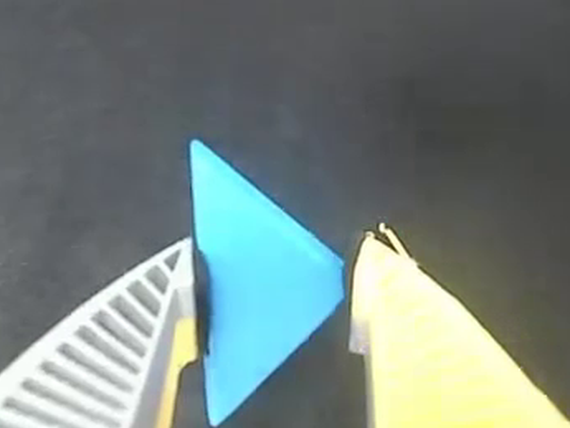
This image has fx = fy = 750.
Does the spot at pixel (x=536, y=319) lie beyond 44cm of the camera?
no
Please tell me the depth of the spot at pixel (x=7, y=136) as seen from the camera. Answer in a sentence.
Looking through the camera, the spot at pixel (x=7, y=136) is about 18.6cm away.
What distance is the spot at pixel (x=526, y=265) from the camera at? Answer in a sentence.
The spot at pixel (x=526, y=265) is at a depth of 20.5cm.
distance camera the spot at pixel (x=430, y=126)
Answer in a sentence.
The spot at pixel (x=430, y=126) is at a depth of 19.2cm.
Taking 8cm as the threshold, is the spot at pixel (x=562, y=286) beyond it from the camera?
yes
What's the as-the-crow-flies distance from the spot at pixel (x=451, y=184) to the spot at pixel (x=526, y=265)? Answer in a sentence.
From the spot at pixel (x=451, y=184) to the spot at pixel (x=526, y=265) it is 3.1cm.
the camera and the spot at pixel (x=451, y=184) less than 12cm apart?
no
